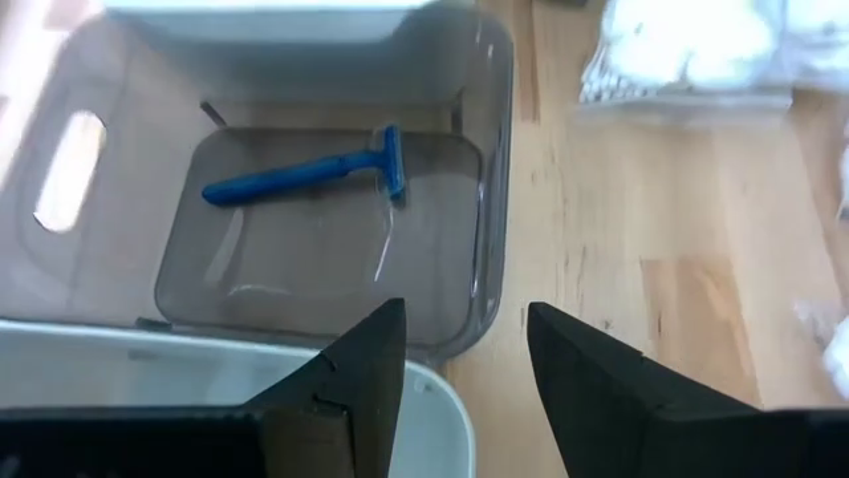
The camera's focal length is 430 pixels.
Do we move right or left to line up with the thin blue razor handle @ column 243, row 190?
Left.
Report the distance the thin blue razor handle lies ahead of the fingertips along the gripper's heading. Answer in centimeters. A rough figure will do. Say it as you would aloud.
Fourteen centimetres.
